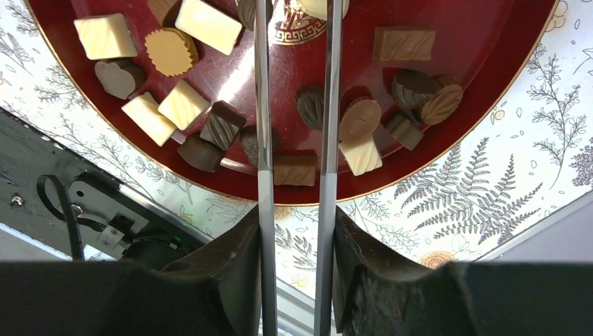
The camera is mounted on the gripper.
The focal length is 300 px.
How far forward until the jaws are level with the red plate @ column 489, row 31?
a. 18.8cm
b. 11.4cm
b.
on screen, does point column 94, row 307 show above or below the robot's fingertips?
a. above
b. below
b.
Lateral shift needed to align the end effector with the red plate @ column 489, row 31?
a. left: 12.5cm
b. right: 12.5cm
b.
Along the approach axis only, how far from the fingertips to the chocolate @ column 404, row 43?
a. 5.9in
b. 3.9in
b.
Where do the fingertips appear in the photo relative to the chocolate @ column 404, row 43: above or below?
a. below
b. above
a.
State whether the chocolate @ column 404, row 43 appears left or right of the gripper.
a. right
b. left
a.
